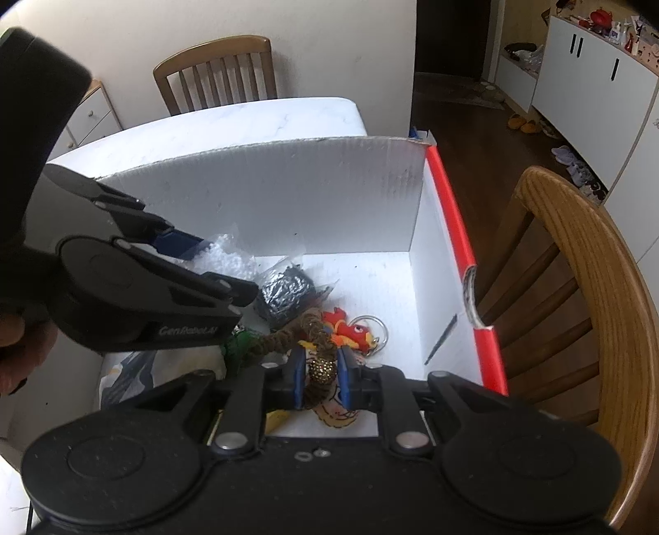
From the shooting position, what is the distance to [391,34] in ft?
2.72

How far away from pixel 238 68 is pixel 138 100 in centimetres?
49.1

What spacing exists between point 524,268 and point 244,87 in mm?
1315

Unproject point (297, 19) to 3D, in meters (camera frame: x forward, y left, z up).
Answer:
(0.786, 0.091, 0.922)

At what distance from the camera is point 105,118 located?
932 millimetres

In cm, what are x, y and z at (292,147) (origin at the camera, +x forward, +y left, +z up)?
(17.6, 1.9, 8.3)

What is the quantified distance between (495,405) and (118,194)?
21.7 cm

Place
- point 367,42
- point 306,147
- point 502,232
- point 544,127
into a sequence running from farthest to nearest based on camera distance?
point 544,127 > point 367,42 > point 502,232 > point 306,147

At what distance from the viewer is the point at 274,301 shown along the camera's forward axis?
21.2cm

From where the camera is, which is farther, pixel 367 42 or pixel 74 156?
pixel 367 42

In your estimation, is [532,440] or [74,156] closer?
[532,440]

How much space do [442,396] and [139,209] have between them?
191 millimetres

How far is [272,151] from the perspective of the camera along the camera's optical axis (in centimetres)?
17.9

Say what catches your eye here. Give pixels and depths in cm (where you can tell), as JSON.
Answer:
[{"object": "silver ring", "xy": [386, 335]}, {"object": "round-backed wooden chair", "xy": [597, 264]}, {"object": "small gold glittery ball", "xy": [322, 368], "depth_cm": 13.6}]

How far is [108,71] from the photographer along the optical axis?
81.1 cm

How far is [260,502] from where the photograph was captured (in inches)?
1.60

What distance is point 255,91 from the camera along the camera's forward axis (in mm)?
963

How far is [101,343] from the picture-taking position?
0.269 feet
